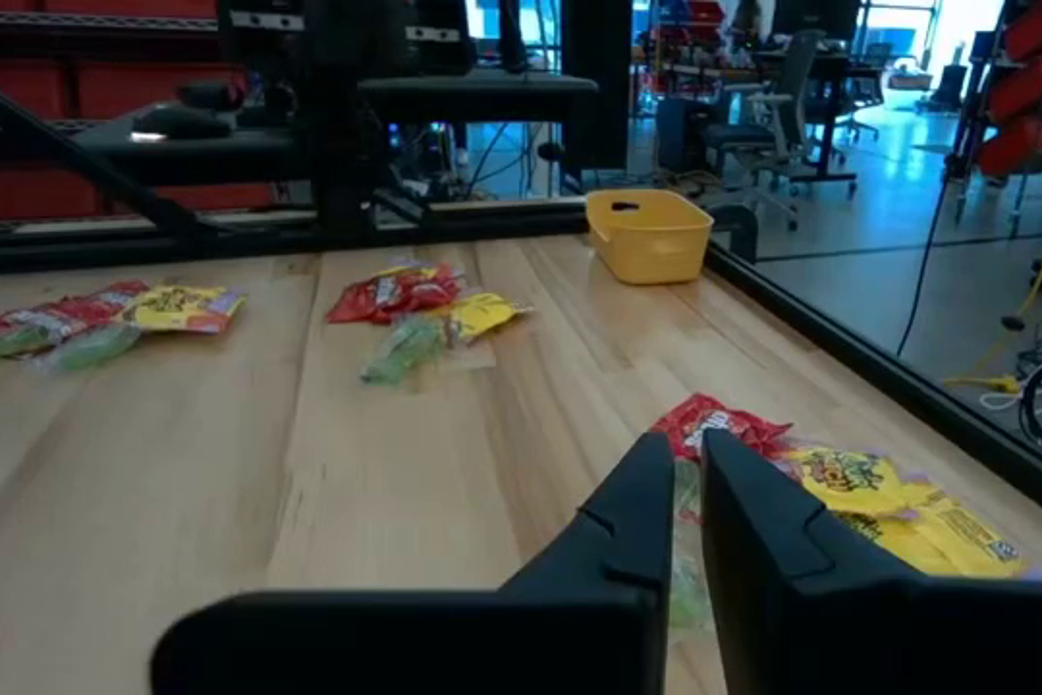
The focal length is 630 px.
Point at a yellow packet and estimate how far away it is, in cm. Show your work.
Position in the image: (193, 309)
Opposite edges: (126, 307), (236, 311)
Span in pixels = sqrt((236 - 126)^2 + (311 - 307)^2) = 110 px
Physical span: about 8.0 cm
Depth = focal length * physical span / span in pixels = 630 * 8.0 / 110 = 45.8 cm
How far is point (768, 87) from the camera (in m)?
3.70
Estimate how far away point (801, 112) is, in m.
3.57
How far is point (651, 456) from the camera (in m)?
0.09
